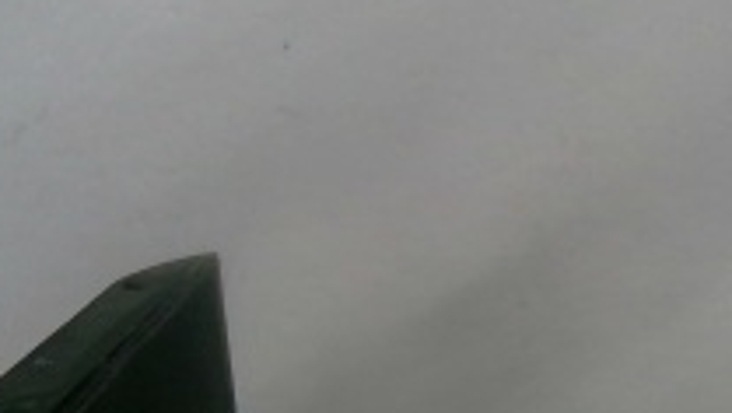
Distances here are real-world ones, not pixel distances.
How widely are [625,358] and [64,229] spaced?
12.2 centimetres

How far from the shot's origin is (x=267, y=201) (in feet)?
0.542

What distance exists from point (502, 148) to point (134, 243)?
0.080 metres

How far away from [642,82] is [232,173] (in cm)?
9.1

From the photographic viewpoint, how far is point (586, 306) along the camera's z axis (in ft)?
0.530

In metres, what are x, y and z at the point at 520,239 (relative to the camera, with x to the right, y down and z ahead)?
(0.034, 0.007, 0.163)

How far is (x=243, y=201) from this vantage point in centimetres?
16.6

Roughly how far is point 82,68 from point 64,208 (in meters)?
0.029

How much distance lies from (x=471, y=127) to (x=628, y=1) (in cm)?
4.6

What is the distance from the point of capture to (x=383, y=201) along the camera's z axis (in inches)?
6.48

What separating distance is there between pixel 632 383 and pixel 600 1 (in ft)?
0.279

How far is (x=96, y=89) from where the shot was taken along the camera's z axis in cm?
16.8

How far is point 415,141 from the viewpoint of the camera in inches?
6.50

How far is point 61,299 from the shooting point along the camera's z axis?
0.165 metres

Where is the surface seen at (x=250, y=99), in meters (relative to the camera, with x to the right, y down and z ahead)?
(-0.024, -0.022, 0.167)

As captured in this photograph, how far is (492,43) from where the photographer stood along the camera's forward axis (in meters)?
0.166

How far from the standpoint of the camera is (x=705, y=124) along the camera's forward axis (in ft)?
0.535

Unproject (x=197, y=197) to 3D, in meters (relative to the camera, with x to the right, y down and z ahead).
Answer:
(-0.035, -0.002, 0.166)
